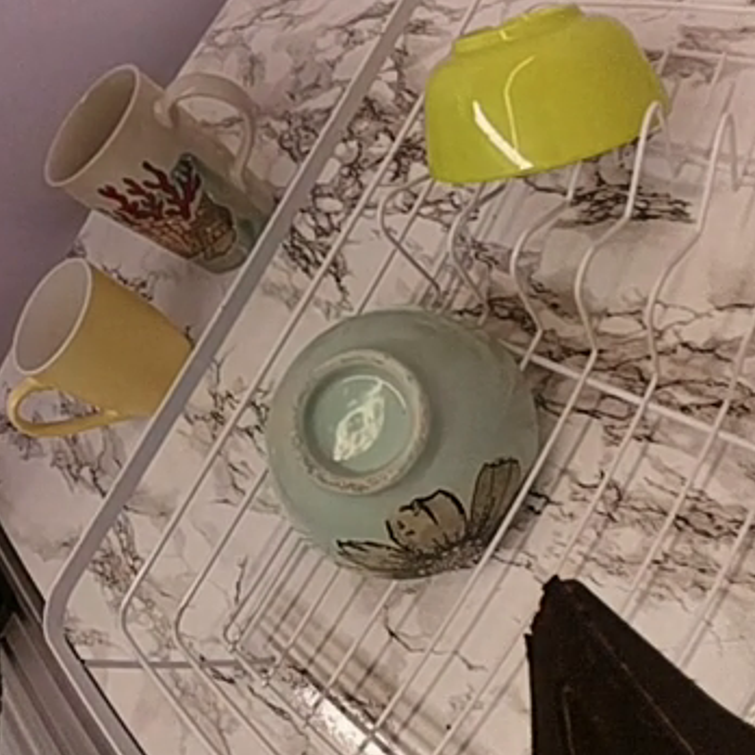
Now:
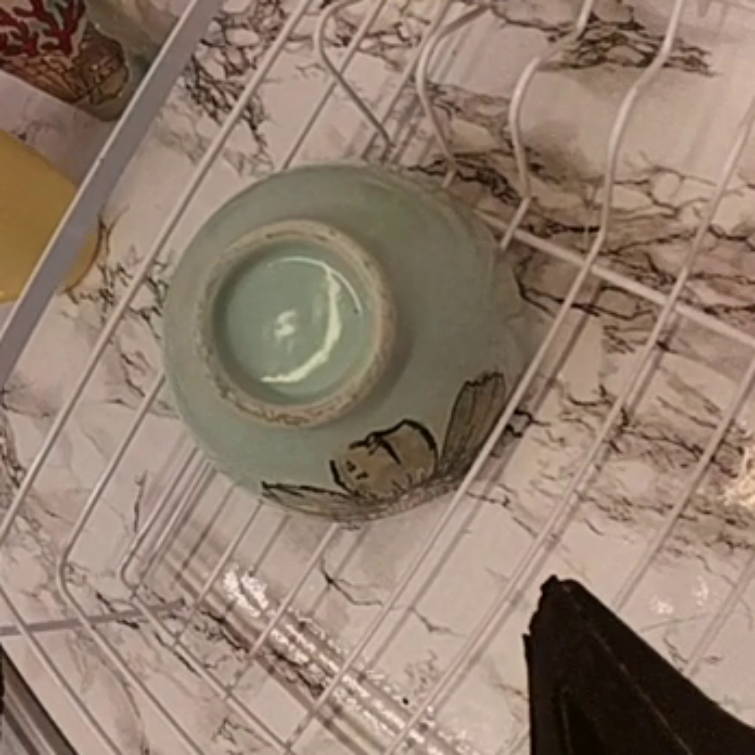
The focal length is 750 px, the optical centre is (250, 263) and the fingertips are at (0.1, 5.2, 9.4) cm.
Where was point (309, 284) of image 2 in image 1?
[369, 394]
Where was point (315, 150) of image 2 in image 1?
[386, 298]
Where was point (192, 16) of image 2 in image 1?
[294, 192]
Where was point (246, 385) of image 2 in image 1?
[325, 463]
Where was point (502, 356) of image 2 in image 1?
[520, 449]
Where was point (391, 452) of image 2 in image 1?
[431, 515]
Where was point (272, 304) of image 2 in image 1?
[344, 408]
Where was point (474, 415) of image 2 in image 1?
[493, 490]
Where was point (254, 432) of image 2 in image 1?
[331, 499]
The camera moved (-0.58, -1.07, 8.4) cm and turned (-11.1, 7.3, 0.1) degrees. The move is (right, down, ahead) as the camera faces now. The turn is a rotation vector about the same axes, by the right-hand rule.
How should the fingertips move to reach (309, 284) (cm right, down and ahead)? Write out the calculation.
Same point in image 1: (369, 394)
Lens distortion: too large to triangulate
Depth ≈ 18.9 cm
Right of the camera = (x - centre x) × depth / focal length = (309 - 250) × 18.9 / 750 = 1.5 cm
Down from the camera = (y - centre y) × depth / focal length = (284 - 263) × 18.9 / 750 = 0.5 cm
From the fingertips = (right, down, depth) - fingertips = (1.5, 0.5, 18.9) - (0.1, 5.2, 9.4) = (1.4, -4.7, 9.5) cm
Is that point where the fingertips would close? no
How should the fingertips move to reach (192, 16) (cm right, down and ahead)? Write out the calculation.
Same point in image 1: (294, 192)
Lens distortion: too large to triangulate
Depth ≈ 22.6 cm
Right of the camera ≈ -1.8 cm
Down from the camera ≈ -7.7 cm
From the fingertips = (right, down, depth) - fingertips = (-1.8, -7.7, 22.6) - (0.1, 5.2, 9.4) = (-1.9, -12.9, 13.2) cm
Is that point where the fingertips would close? no
